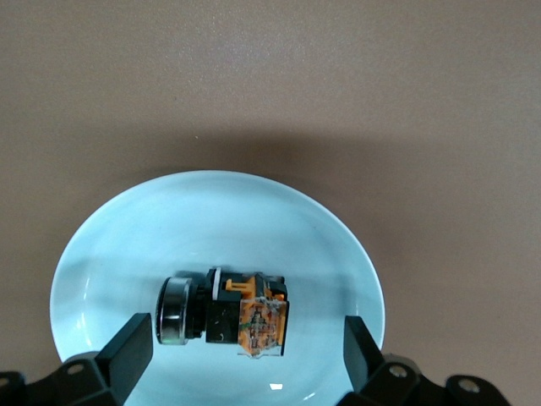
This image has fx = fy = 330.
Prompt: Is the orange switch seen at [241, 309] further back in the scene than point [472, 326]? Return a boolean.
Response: false

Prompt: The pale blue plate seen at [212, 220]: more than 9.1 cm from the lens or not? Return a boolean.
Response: true

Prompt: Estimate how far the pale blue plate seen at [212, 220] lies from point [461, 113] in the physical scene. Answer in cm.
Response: 14.3 cm

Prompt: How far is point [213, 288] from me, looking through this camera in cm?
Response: 16.8 cm

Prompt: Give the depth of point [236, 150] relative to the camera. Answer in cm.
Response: 17.2 cm

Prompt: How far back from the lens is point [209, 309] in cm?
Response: 16.3 cm

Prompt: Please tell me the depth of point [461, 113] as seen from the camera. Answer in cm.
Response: 16.9 cm

